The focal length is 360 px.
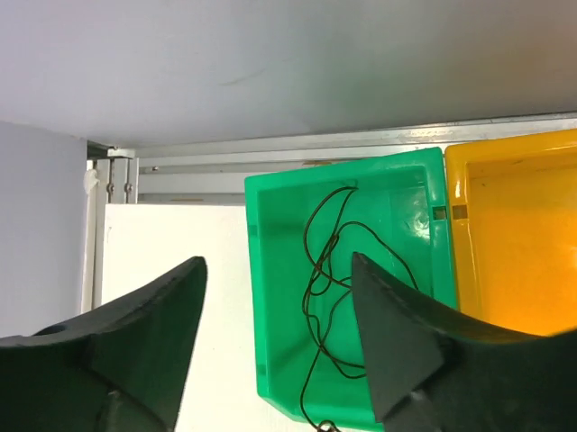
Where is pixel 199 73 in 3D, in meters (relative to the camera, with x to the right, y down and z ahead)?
(-0.057, -0.091, 0.222)

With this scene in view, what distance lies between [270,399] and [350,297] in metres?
0.096

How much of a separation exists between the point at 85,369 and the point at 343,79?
0.689 feet

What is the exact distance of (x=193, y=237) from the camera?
13.78 inches

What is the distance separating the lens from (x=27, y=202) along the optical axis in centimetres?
36.9

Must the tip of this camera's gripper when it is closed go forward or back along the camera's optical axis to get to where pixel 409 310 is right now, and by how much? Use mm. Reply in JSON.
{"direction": "back", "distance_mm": 62}

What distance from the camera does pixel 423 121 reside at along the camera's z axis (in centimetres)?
29.6

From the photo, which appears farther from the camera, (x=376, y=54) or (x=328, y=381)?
(x=328, y=381)

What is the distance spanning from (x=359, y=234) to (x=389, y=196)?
0.121 ft

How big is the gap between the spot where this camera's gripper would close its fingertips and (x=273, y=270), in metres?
0.088

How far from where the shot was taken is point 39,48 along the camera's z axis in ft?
0.643

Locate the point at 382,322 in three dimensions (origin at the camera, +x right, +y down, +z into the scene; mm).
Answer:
(26, 30, 101)

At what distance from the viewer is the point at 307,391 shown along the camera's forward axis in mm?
259

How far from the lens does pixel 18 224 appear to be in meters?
0.361

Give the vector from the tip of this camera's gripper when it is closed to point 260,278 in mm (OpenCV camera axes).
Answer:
(-14, 19, 78)

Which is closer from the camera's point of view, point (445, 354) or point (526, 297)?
point (445, 354)

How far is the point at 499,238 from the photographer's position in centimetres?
23.9

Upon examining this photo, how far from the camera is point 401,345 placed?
0.276 feet

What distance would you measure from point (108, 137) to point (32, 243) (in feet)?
0.455

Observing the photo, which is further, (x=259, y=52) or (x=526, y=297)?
(x=526, y=297)

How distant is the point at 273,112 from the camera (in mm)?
292

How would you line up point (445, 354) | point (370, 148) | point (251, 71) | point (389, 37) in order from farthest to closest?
1. point (370, 148)
2. point (251, 71)
3. point (389, 37)
4. point (445, 354)

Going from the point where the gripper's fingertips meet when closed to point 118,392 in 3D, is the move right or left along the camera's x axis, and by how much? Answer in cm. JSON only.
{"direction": "left", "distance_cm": 3.1}

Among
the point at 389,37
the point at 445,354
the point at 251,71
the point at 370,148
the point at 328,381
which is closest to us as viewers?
the point at 445,354

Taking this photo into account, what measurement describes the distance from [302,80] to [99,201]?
0.312m

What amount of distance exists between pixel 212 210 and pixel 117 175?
15.3 centimetres

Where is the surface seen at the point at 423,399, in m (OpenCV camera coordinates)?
(0.027, 0.036, 0.071)
